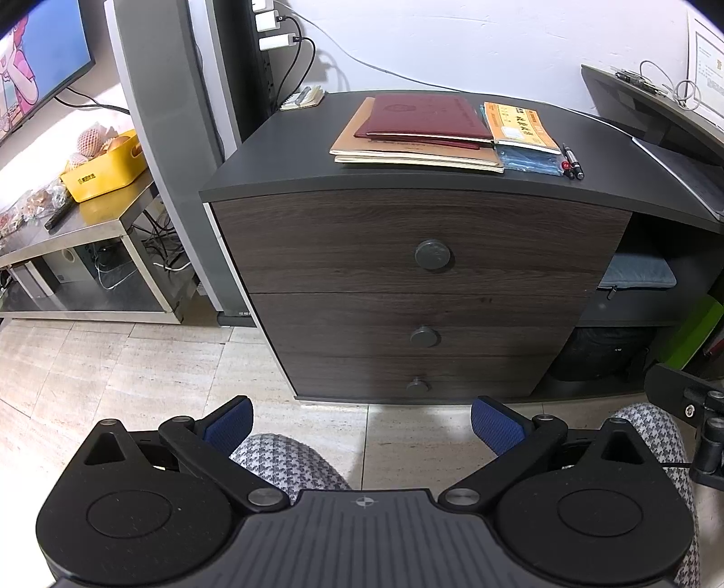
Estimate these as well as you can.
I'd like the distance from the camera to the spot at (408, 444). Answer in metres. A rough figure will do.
0.76 metres
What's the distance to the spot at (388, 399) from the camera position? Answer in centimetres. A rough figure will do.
79 centimetres
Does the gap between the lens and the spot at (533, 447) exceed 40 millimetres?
yes
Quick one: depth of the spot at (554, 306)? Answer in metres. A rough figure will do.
0.49 metres
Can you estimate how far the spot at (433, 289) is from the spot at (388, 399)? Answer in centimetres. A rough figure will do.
38 centimetres
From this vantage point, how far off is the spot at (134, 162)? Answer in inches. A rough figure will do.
26 inches
